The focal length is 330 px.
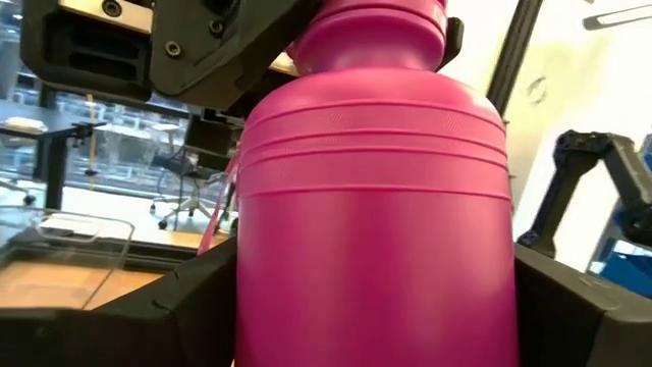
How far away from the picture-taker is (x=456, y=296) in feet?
0.208

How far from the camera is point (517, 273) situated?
0.079 meters

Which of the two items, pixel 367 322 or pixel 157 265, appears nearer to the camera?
pixel 367 322

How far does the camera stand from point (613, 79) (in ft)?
8.827

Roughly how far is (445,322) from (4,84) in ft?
11.065

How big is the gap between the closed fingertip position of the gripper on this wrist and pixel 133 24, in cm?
12.6

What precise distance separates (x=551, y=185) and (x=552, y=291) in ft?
2.952

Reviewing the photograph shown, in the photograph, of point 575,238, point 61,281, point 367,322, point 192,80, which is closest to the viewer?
point 367,322

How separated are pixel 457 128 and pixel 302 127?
3.3 cm

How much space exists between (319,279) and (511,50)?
0.638 m

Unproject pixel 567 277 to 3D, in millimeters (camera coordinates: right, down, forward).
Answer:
(52, 20, 70)

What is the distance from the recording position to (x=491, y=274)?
0.068m

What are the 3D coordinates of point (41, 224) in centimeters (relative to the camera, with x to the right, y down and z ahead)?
(-50.3, 6.7, 56.9)

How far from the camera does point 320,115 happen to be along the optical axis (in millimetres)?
69

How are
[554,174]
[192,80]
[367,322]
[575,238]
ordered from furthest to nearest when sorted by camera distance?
1. [575,238]
2. [554,174]
3. [192,80]
4. [367,322]

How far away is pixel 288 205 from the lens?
6.9 centimetres

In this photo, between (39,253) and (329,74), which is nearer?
(329,74)

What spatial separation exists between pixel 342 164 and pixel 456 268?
3.0cm

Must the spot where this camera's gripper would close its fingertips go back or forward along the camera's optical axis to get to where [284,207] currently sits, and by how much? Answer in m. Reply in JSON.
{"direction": "back", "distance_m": 0.040}

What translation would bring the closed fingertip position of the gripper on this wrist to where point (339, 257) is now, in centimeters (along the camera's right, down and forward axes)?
(-0.8, -0.5, -4.6)

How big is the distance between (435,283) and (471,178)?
0.91 inches

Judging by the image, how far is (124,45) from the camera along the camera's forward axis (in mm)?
140

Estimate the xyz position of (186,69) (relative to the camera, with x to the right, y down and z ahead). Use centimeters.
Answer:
(-5.5, -4.5, 12.6)

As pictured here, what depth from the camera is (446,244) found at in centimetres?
6.4

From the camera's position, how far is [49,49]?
133mm

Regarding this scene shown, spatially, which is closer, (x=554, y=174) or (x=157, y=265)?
(x=157, y=265)

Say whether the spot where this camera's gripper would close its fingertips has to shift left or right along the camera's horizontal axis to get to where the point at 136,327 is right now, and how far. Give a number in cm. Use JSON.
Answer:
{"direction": "left", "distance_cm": 4.0}
